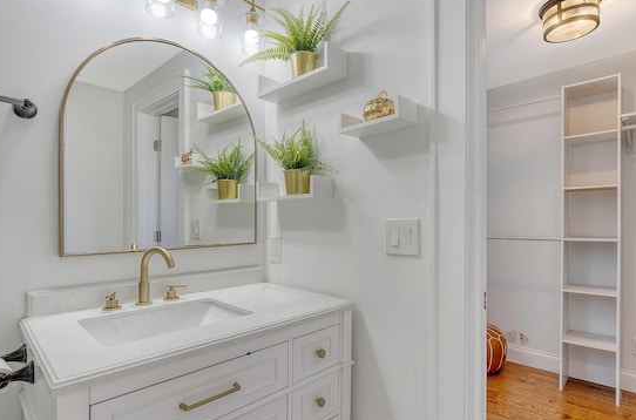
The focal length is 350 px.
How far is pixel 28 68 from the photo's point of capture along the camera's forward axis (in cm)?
115

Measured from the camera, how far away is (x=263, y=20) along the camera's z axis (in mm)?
1833

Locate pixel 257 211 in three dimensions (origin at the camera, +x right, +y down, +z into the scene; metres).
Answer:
(-0.30, 0.01, 1.75)

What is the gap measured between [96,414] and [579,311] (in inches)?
117

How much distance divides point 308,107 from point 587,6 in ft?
4.80

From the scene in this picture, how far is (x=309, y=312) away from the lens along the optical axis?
3.81 ft

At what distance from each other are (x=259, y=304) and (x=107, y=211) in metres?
0.65

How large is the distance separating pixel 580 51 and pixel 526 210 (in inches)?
44.8

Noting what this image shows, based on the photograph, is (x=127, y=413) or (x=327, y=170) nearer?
(x=127, y=413)

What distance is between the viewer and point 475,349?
3.51 feet

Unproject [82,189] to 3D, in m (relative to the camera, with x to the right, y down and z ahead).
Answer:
(-0.81, -0.07, 1.23)

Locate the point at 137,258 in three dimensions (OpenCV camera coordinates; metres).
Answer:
(-0.68, 0.19, 1.34)

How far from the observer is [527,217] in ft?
9.07

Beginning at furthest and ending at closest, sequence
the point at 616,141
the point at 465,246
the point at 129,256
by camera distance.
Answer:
1. the point at 616,141
2. the point at 129,256
3. the point at 465,246

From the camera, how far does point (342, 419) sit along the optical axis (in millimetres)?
1273

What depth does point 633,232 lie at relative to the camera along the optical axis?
231 centimetres

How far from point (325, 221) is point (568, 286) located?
2.03 meters

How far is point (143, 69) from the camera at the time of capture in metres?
1.39

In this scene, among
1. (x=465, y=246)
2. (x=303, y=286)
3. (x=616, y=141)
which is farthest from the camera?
(x=616, y=141)

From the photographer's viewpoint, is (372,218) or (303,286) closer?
(372,218)

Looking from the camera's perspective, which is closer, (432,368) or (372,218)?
(432,368)

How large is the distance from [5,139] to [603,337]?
11.1 feet

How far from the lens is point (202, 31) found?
153 cm
